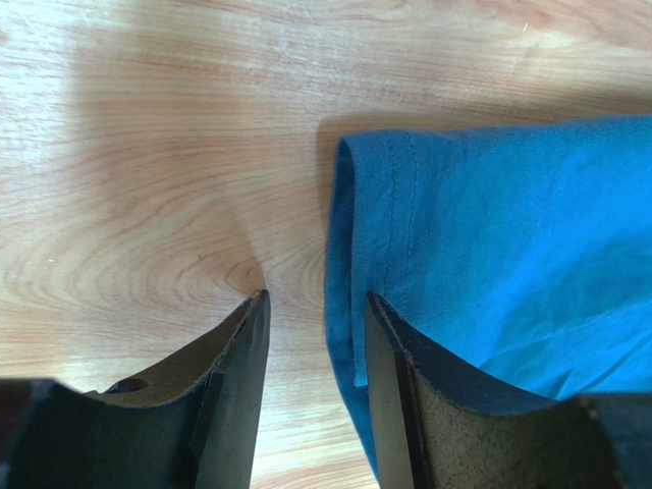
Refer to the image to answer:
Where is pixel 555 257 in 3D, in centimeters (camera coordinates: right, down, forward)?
(8.9, 0.5, 17.1)

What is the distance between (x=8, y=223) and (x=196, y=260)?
50 millimetres

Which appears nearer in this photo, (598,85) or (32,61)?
(32,61)

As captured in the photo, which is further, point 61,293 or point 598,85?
point 598,85

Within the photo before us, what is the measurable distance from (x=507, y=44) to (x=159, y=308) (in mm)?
137

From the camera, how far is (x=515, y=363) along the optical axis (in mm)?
203

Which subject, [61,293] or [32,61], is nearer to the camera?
[32,61]

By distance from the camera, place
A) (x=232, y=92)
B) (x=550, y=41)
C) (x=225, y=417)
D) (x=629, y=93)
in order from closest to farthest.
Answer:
(x=225, y=417), (x=232, y=92), (x=550, y=41), (x=629, y=93)

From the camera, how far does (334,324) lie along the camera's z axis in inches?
6.27

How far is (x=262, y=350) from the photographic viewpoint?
12.4 centimetres

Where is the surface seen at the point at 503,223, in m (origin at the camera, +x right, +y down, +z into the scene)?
(0.061, -0.007, 0.152)

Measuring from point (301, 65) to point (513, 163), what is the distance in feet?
0.245

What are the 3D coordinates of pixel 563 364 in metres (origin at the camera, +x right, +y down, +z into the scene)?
(0.119, 0.060, 0.221)

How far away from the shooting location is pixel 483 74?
13.7 centimetres

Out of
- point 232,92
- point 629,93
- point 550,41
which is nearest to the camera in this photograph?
point 232,92

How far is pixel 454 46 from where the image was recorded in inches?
5.07

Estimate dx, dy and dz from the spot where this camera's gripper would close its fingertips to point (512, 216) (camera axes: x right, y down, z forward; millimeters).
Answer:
(67, -29, 2)

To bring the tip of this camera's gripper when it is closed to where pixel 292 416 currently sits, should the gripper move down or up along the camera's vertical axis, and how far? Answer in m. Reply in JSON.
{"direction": "down", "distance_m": 0.057}

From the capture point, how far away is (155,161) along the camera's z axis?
4.59 inches

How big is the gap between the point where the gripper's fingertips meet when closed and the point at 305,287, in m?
0.010

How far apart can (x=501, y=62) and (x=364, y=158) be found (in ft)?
0.183

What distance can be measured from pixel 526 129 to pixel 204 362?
123 millimetres

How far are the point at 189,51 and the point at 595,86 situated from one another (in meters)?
0.137

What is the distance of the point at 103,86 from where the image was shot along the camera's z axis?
0.103 m

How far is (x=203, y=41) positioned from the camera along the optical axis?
106mm

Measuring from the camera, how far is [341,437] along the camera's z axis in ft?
0.711

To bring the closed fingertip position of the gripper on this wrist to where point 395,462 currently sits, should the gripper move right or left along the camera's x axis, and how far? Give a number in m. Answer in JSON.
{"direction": "right", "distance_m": 0.017}
